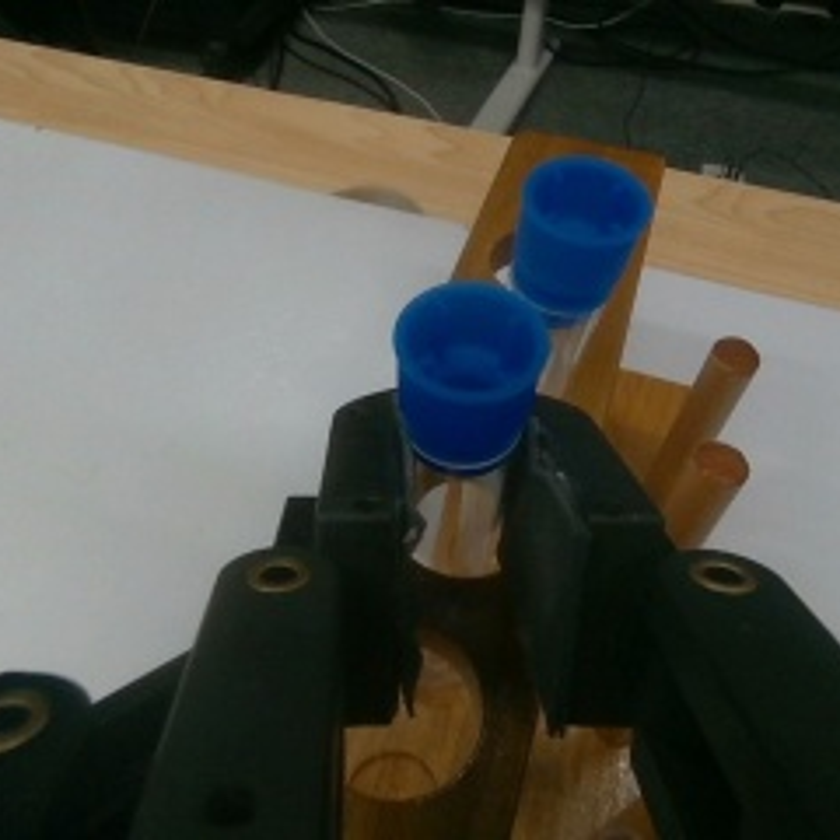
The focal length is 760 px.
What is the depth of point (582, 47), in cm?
166.0
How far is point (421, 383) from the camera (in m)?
0.076
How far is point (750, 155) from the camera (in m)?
1.410
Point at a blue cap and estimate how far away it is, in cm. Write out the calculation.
Position in the image: (470, 344)
Edges: (438, 464), (486, 285)
Size in the image = √((486 - 438)² + (464 - 285)²) = 185 px
Real size ≈ 2.0 cm
Depth = focal length × real size / size in the image = 760 × 2.0 / 185 = 8.2 cm
